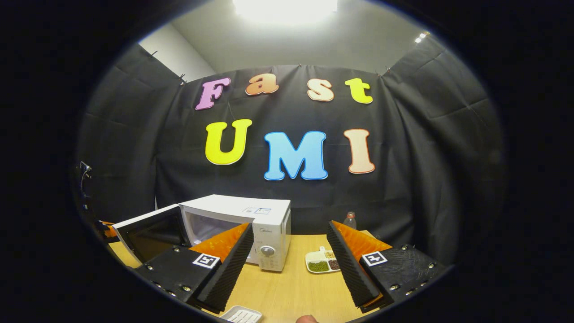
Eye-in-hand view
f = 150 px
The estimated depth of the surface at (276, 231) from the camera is 35.7 cm.
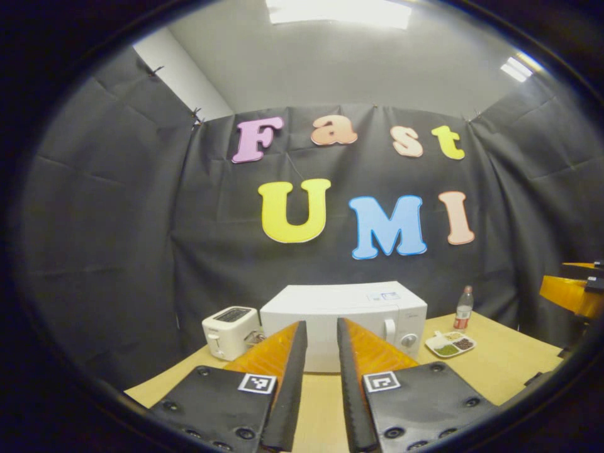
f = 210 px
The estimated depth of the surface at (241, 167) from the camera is 105.2 cm.
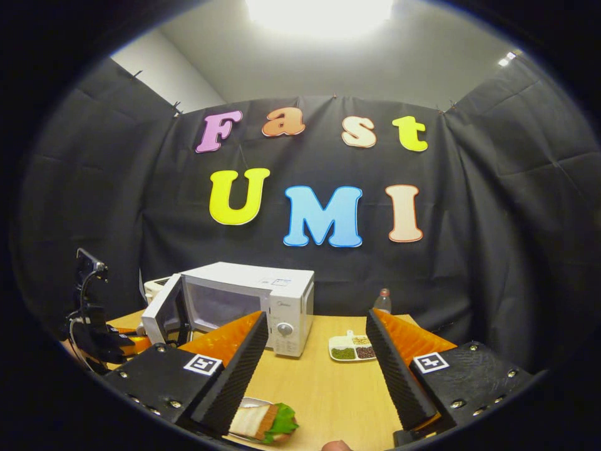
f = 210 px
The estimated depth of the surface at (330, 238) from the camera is 87.1 cm.
